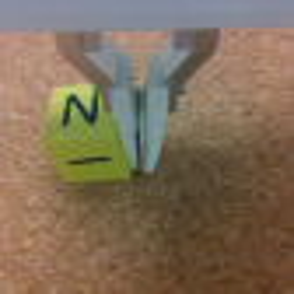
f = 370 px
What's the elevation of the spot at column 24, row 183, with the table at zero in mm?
0
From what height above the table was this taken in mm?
153
